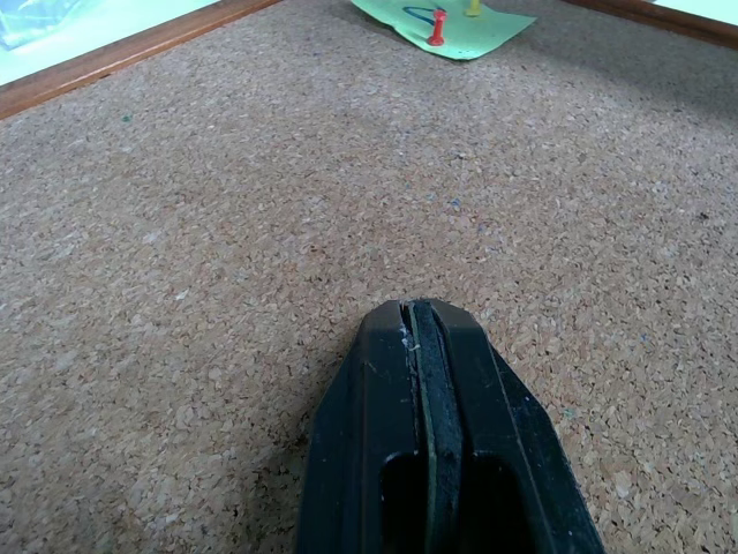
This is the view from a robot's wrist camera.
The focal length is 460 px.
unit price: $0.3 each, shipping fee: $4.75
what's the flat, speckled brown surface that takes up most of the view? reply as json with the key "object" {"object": "cork board"}
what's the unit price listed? $0.3 each
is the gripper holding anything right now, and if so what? nothing, the jaws look closed and empty
distance from pixel (223,302) to the red pushpin at (437,23)? 15.6 cm
For my depth test, please say which of pixel (480,94) and pixel (481,219) is the farther object. Pixel (480,94)
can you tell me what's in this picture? a black gripper with its jaws closed is over a wood-framed cork board, with a piece of green paper and red and yellow pushpins near the top.
Guess how far the red pushpin at (437,23) is from the lens. 19.2 cm
Tell me which of pixel (159,523) and pixel (735,58) is more distant from the lens. Pixel (735,58)
